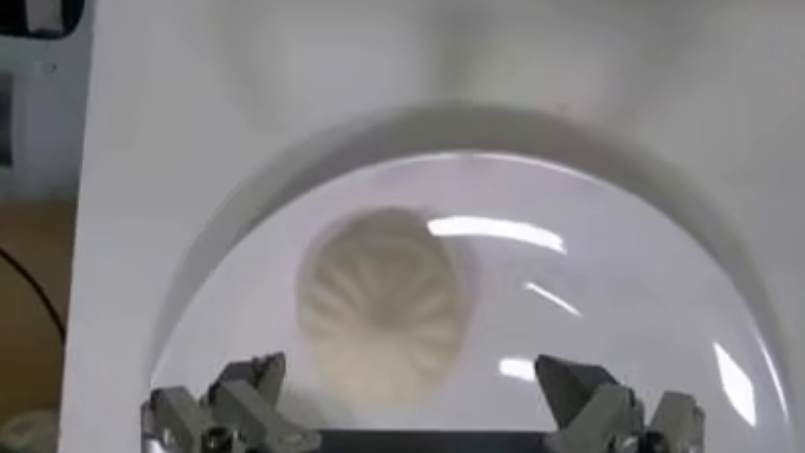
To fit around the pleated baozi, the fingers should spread 7.6 centimeters.
